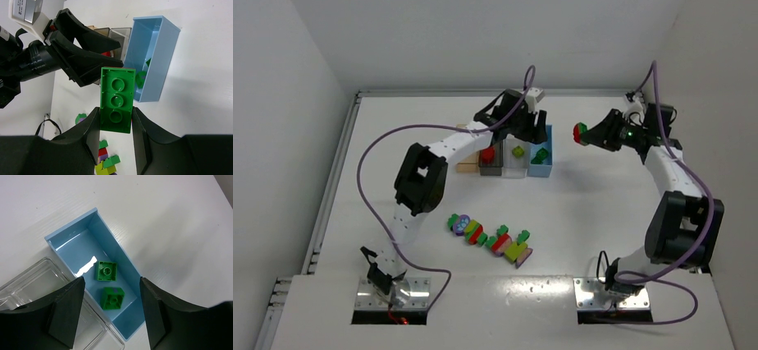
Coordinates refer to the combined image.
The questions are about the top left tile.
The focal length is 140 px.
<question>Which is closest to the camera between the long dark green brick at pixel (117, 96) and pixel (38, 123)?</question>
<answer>The long dark green brick at pixel (117, 96), I think.</answer>
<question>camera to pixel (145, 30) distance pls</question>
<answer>Roughly 33.4 centimeters from the viewpoint.</answer>
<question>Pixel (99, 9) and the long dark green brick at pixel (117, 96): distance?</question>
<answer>approx 50.7 centimeters</answer>
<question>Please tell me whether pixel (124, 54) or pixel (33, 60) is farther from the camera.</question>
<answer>The farther one is pixel (124, 54).</answer>
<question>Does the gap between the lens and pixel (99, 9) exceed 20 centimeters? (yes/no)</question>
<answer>yes</answer>
